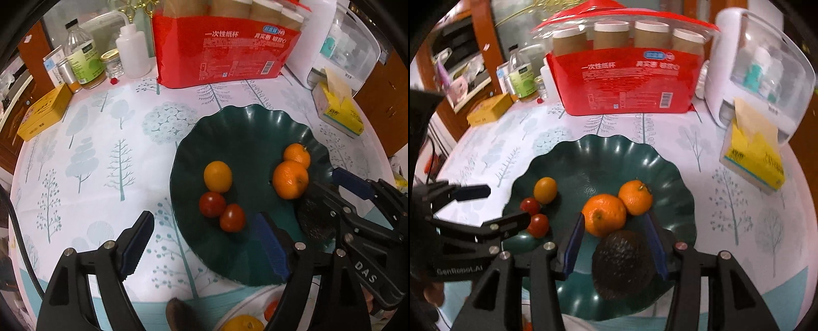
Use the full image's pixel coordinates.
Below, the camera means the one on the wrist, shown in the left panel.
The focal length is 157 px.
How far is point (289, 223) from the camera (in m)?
0.17
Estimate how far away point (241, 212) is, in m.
0.15
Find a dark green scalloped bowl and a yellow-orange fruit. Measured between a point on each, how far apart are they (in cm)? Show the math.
Dark green scalloped bowl: pixel (245, 122), depth: about 21.5 cm
Yellow-orange fruit: pixel (217, 175), depth: about 16.2 cm
Offset in the image plane: about 9.0 cm
Depth offset = 21.5 - 16.2 = 5.3 cm
Straight-line distance = sqrt(offset in the image plane^2 + depth offset^2) = sqrt(9.0^2 + 5.3^2) = 10.4 cm
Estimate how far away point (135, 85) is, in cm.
26.7
